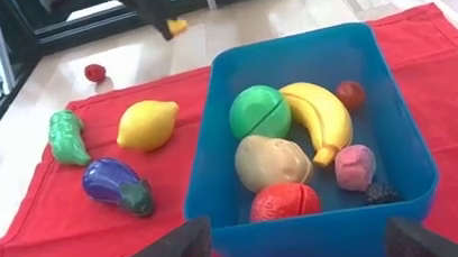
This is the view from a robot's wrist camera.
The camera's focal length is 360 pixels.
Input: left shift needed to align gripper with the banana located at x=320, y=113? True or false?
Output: false
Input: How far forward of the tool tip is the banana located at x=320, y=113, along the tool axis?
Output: Approximately 17.8 cm.
